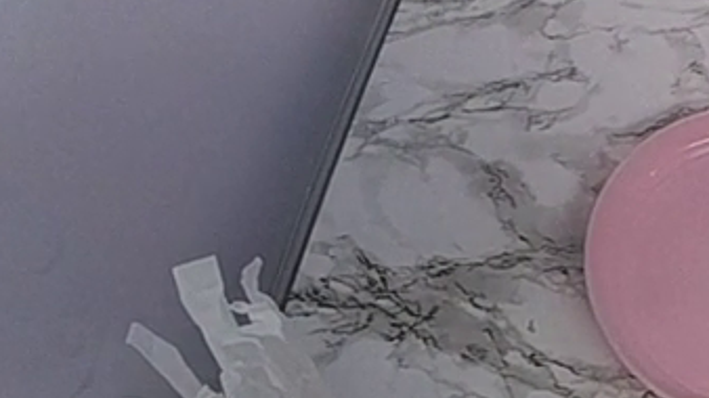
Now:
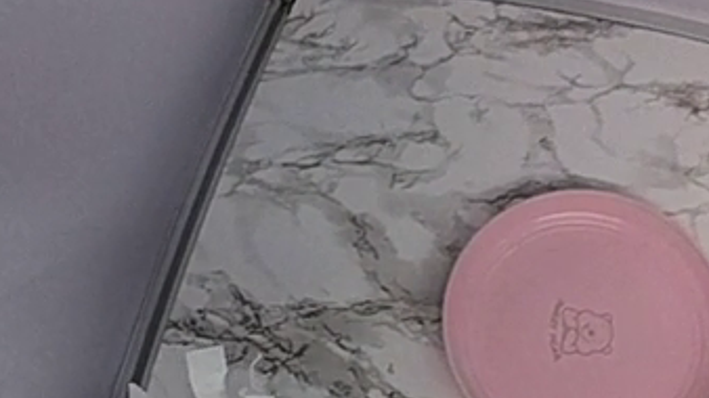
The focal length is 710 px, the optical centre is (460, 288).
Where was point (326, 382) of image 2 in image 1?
[458, 346]
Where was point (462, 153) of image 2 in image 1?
[603, 87]
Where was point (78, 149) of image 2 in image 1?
[177, 113]
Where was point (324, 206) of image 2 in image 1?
[454, 157]
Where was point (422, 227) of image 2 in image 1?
[564, 168]
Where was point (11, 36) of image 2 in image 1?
out of view
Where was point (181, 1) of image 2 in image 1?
out of view
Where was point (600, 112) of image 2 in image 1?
out of view
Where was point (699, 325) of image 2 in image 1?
out of view
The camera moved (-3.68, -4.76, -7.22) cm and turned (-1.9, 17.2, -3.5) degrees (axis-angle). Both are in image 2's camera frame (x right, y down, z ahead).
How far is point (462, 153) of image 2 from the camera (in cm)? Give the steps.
Same point in image 1: (603, 87)
Lens distortion: too large to triangulate
Depth by eye ≈ 54.9 cm
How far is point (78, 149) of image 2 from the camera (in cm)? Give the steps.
Same point in image 1: (177, 113)
Lens distortion: too large to triangulate
Depth by eye ≈ 41.8 cm
